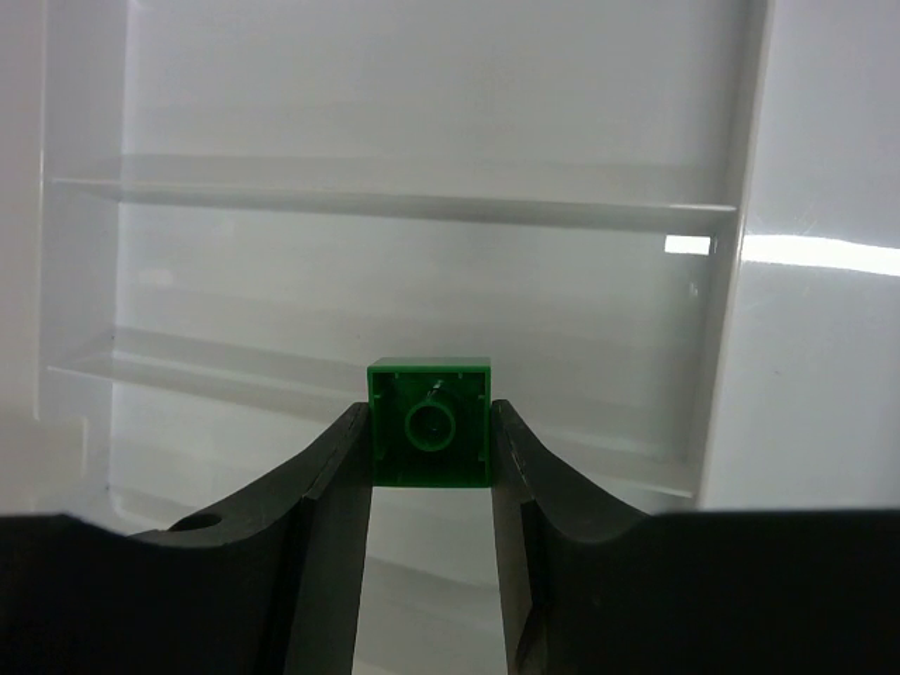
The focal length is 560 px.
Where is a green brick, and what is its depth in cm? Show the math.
Location: (429, 404)
Edges: (429, 359), (429, 485)
Apparent size = 485 - 359 = 126 px
Actual size ≈ 3.3 cm
Depth = focal length · actual size / apparent size = 560 · 3.3 / 126 = 14.7 cm
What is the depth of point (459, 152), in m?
0.203
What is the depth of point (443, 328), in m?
0.209
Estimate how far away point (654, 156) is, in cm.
18.1
